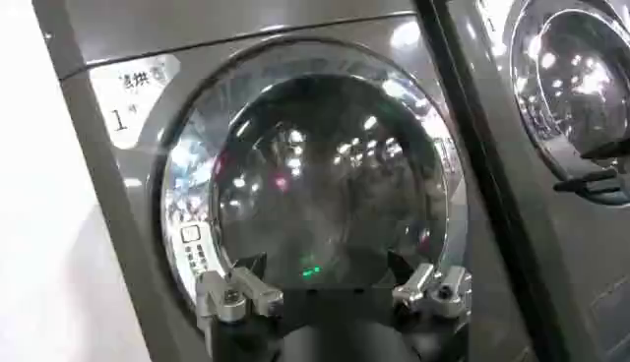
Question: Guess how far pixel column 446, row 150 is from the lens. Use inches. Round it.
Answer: Approx. 24 inches.

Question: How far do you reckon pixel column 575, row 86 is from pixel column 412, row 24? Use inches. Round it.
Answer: Approx. 24 inches.

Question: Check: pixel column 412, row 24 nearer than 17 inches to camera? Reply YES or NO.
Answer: NO.

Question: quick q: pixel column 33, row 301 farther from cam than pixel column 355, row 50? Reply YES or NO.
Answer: YES.

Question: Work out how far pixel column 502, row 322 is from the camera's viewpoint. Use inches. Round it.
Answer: Approx. 26 inches.

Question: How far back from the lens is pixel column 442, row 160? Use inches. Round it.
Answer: Approx. 24 inches.

